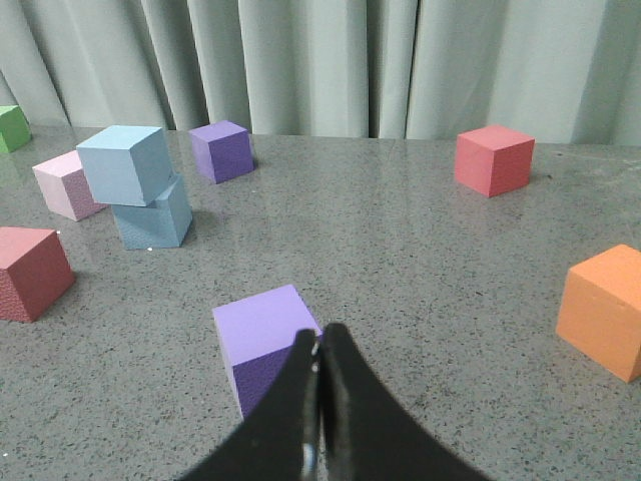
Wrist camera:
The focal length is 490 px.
- I'm trying to figure out how much farther back the spot at column 193, row 229 is than the spot at column 135, row 446. Any idea? Give it in cm. No need to be exact. Digits only.
= 24
- Looking at this photo, what's the depth of the spot at column 613, row 442? Give it in cm. No need to be exact. Digits only.
= 31
- Range to the spot at column 498, row 318? Give it in cm. No need to be exact. Digits only.
= 41
- Who's farther from the camera here, the spot at column 391, row 142 or the spot at column 111, row 154?
= spot at column 391, row 142
